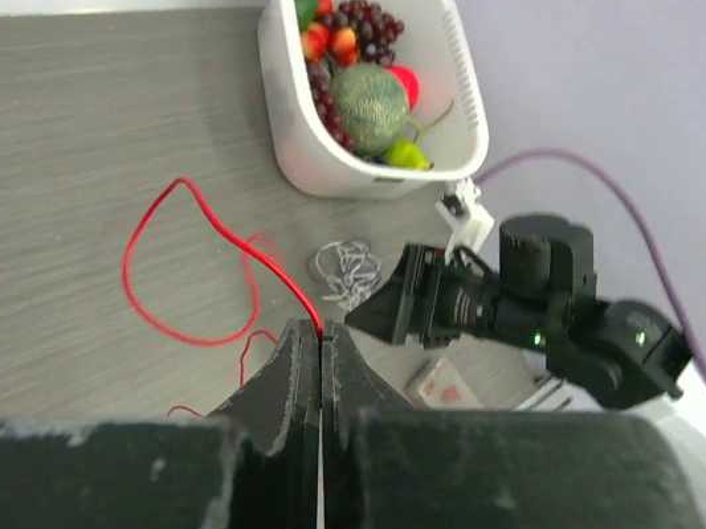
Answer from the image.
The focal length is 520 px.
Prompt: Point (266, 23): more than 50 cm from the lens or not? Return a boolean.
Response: true

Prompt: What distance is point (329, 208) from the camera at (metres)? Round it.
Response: about 0.73 m

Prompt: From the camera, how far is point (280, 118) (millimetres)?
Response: about 657 mm

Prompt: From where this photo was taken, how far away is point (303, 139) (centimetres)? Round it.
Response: about 60 cm

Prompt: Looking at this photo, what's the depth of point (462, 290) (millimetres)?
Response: about 468 mm

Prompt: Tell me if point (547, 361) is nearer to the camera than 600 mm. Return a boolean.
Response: true

